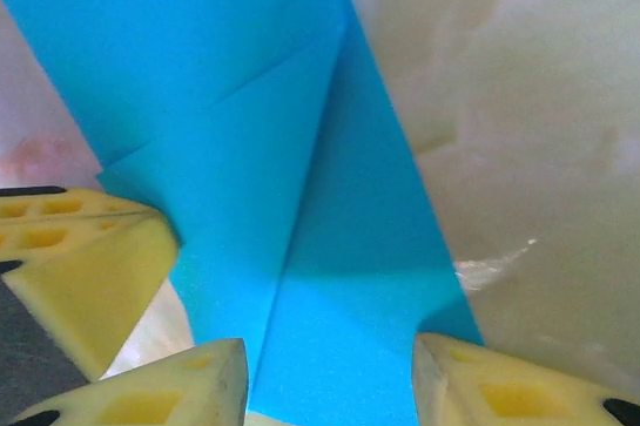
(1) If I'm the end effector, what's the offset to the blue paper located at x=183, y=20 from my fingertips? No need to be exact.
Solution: 3 cm left, 6 cm up and 3 cm forward in the hand's frame.
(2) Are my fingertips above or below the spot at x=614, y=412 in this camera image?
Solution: In the camera image, the fingertips are above the spot at x=614, y=412.
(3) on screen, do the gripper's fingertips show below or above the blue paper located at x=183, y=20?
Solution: In the image, the gripper's fingertips are below the blue paper located at x=183, y=20.
